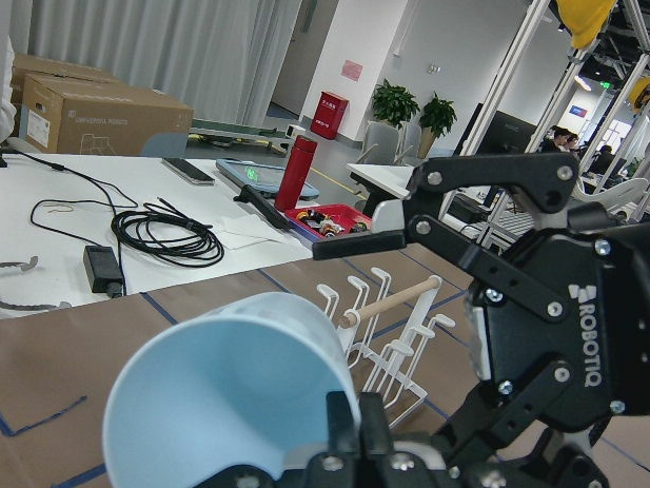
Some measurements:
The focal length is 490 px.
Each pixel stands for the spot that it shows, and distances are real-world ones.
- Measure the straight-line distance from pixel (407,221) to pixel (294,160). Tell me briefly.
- From pixel (407,221) to pixel (294,160) it is 121.1 cm.
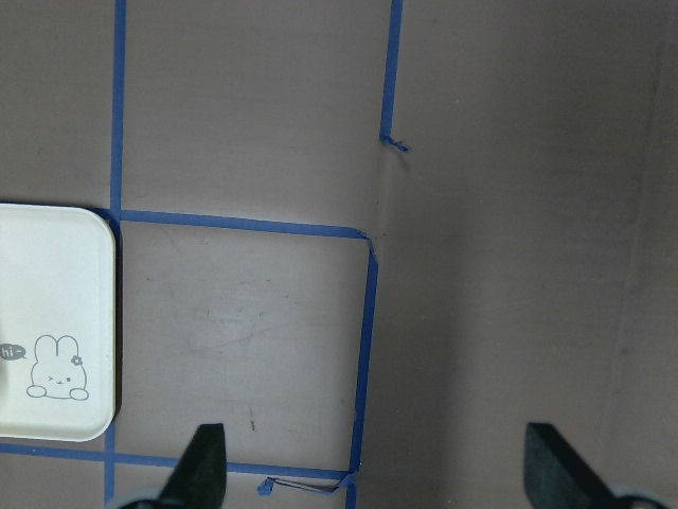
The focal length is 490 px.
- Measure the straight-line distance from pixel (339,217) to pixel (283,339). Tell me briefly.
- From pixel (339,217) to pixel (283,339) it is 12.7 cm.
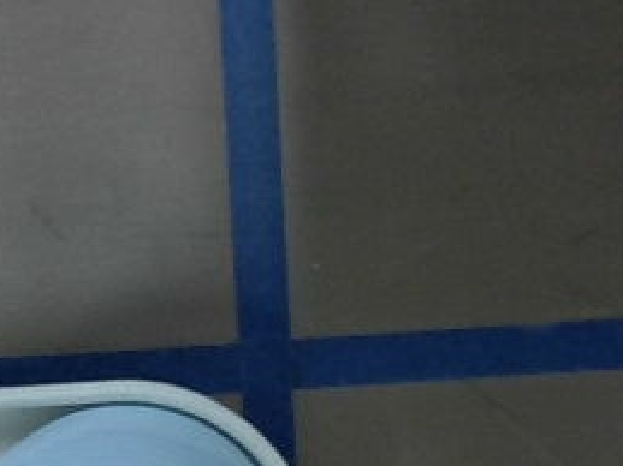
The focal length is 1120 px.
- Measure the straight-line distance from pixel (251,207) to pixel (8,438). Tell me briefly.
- From pixel (251,207) to pixel (8,438) it is 6.4 cm.
